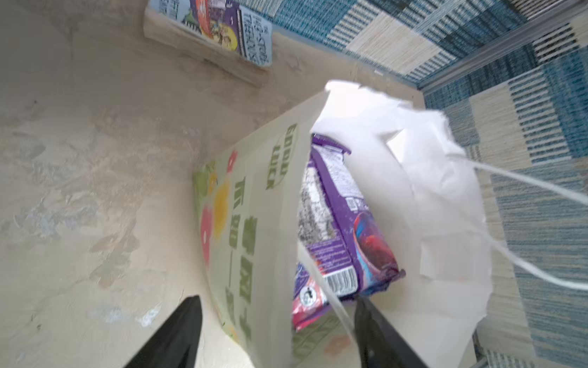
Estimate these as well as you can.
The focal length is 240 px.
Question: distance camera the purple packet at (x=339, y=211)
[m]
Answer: About 0.206 m.

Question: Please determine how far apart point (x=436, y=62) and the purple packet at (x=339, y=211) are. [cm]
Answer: Around 71.7 cm.

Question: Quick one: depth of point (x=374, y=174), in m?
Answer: About 0.259 m from the camera.

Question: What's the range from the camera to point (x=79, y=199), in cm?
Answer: Depth: 25.4 cm.

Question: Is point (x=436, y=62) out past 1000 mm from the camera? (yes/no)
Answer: no

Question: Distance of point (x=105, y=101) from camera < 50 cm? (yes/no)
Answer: yes

